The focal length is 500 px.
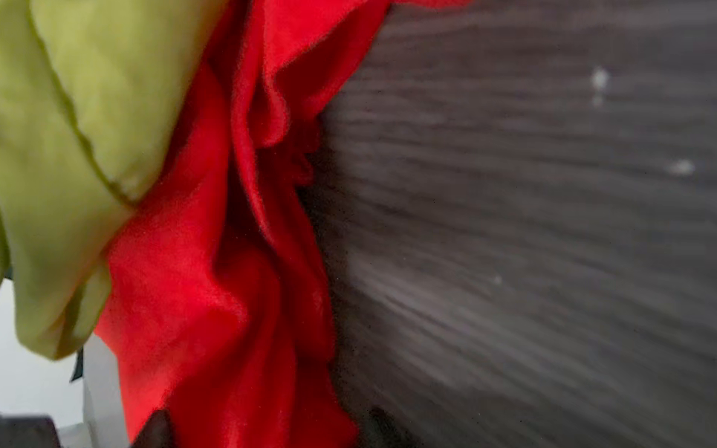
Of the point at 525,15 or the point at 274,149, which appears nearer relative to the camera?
the point at 525,15

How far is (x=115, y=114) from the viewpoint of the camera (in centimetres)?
7.8

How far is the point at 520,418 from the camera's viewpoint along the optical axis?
3.12 inches

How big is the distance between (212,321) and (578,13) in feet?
0.243

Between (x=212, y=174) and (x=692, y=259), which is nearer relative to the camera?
(x=692, y=259)

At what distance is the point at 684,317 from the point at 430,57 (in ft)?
0.154

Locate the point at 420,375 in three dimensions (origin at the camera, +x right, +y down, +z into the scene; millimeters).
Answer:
(10, 24, 94)

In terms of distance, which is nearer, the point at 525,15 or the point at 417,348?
the point at 525,15

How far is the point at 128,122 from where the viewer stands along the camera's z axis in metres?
0.079

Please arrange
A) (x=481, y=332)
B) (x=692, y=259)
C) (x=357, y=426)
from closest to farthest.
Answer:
(x=692, y=259) < (x=481, y=332) < (x=357, y=426)

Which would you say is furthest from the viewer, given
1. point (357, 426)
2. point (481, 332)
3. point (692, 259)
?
point (357, 426)

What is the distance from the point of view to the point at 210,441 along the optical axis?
8.9 centimetres

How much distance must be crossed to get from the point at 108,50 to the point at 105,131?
0.013 m

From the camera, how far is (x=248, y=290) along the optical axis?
0.094 metres

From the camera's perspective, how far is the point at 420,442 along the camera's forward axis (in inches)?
3.75

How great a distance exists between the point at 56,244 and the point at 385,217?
2.46 inches

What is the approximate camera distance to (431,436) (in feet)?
0.306

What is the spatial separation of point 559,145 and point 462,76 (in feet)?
0.060

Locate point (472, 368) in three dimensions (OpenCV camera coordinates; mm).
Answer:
(16, 20, 85)

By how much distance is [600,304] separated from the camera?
0.068 m

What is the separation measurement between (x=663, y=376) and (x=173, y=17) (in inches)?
3.13

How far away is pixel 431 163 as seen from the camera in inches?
3.41

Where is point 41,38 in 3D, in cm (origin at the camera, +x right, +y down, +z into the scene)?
(-5.6, -3.0, 7.6)
